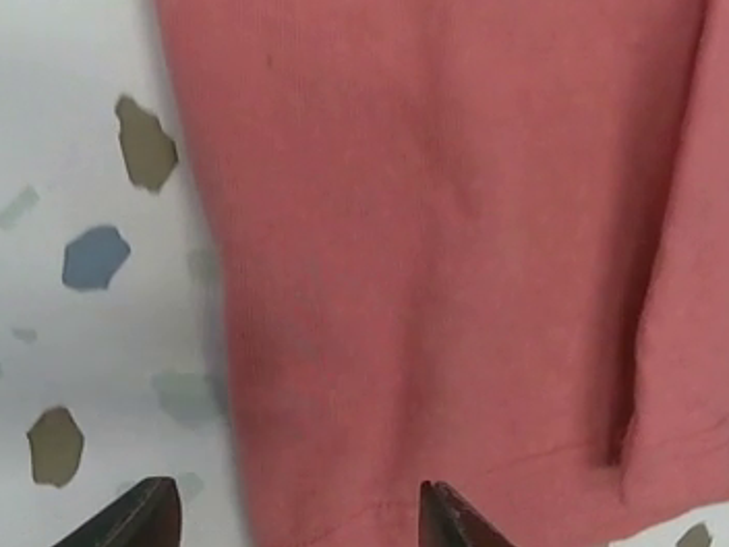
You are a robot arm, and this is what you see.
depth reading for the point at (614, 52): 19.5 cm.
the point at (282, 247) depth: 18.1 cm.
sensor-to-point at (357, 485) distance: 20.7 cm.
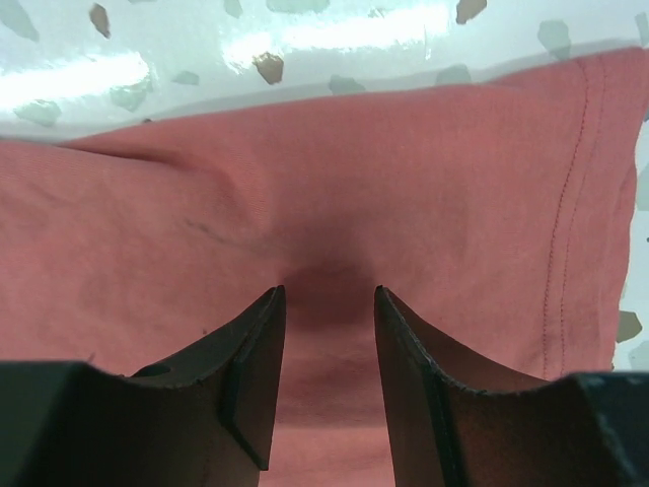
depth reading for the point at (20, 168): 12.7 cm.
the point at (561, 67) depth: 13.2 cm.
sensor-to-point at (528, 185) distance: 14.4 cm.
